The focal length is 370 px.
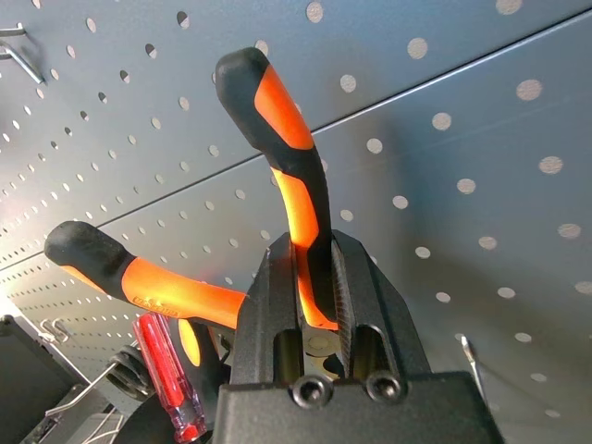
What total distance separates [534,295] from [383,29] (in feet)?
0.37

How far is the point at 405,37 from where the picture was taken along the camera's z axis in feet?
0.35

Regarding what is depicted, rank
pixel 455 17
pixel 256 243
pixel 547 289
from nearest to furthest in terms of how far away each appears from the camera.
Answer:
pixel 455 17 → pixel 547 289 → pixel 256 243

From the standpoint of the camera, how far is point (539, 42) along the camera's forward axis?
9.3 cm

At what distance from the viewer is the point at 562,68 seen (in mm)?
94

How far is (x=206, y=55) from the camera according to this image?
0.14 m

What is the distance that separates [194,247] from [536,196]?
17.1 centimetres

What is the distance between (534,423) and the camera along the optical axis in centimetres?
19.2

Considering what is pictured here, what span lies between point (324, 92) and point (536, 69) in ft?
0.20

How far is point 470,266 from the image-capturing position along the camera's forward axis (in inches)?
5.58

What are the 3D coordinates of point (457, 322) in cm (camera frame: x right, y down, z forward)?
(7.7, 4.7, 16.7)

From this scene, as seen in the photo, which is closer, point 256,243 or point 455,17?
point 455,17

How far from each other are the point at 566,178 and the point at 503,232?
2.6 centimetres

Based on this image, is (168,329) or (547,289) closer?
(547,289)

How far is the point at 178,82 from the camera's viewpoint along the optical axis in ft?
0.50

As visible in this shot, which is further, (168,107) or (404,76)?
(168,107)

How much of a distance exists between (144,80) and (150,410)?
7.80 inches

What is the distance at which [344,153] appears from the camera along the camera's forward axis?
0.14 metres

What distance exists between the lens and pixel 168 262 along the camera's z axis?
9.47 inches

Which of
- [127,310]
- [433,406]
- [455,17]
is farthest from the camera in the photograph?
[127,310]

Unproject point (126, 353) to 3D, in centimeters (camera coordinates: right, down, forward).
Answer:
(-14.0, 11.2, 30.7)

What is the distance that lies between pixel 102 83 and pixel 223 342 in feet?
0.60

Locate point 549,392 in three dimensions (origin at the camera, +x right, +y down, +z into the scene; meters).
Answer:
(0.127, 0.084, 0.176)
